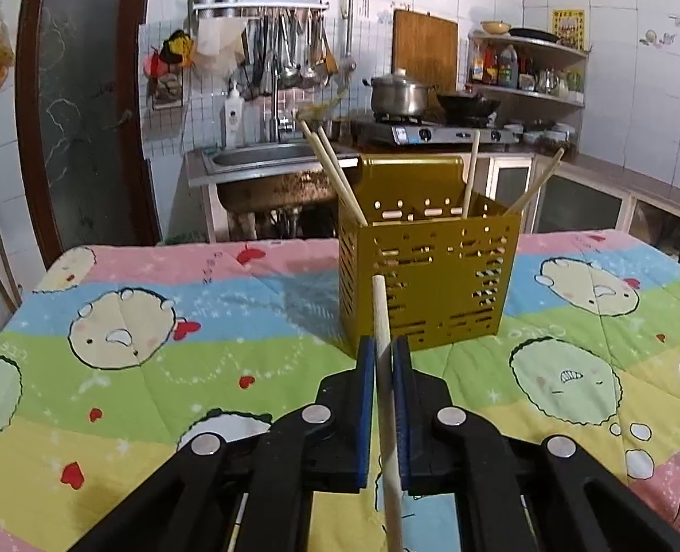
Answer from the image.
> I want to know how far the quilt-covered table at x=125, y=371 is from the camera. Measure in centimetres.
It's about 28.3cm away.
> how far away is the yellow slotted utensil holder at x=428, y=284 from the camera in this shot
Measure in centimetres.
About 29.0cm.
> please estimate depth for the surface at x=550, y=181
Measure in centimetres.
It's 144.3cm away.
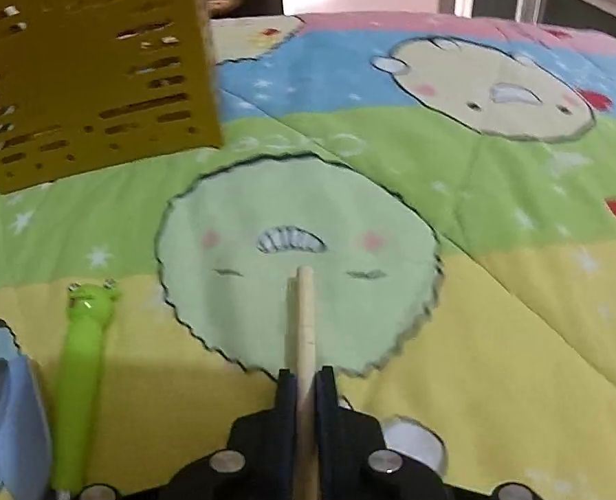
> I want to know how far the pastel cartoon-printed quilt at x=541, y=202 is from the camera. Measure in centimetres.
It's about 17.5cm away.
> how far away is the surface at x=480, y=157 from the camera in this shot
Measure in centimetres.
About 20.0cm.
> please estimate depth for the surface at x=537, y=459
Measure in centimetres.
It's 10.3cm away.
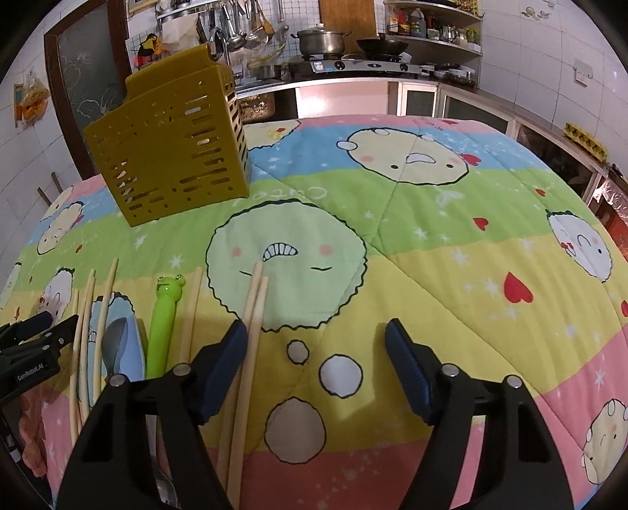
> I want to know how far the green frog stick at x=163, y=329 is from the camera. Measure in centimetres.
It's about 12.3cm away.
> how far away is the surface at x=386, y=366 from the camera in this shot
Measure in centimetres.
About 10.8cm.
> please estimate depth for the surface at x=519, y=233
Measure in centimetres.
It's 14.8cm away.
